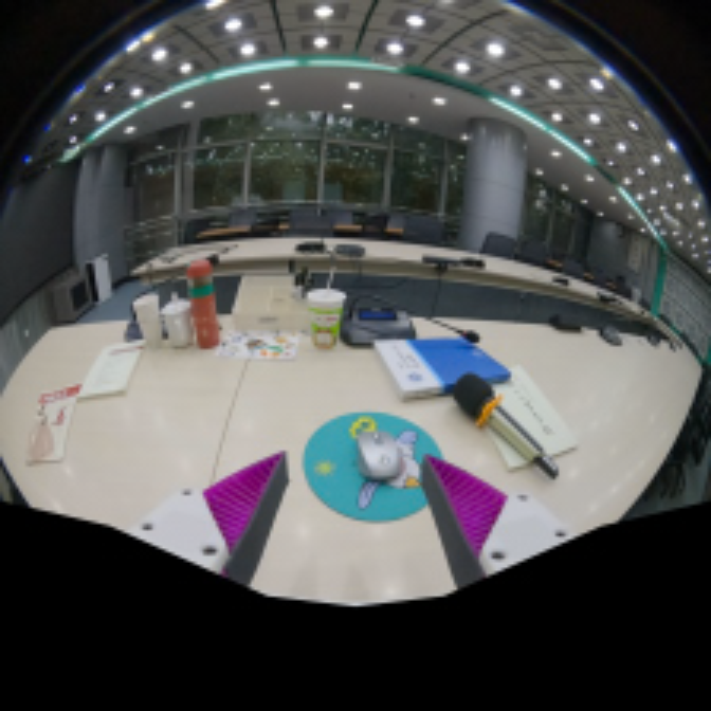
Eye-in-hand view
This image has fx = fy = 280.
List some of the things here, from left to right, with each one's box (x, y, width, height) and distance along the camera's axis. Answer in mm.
white paper cup: [162, 302, 32, 47], 604 mm
red bottle: [187, 260, 32, 89], 578 mm
colorful sticker sheet: [216, 330, 82, 32], 683 mm
round teal mouse pad: [305, 413, 136, 108], 381 mm
white paper cup: [308, 289, 38, 60], 625 mm
silver computer mouse: [359, 432, 44, 50], 381 mm
blue and white book: [375, 336, 136, 64], 608 mm
black microphone: [454, 375, 105, 104], 478 mm
white notepad: [486, 365, 92, 105], 543 mm

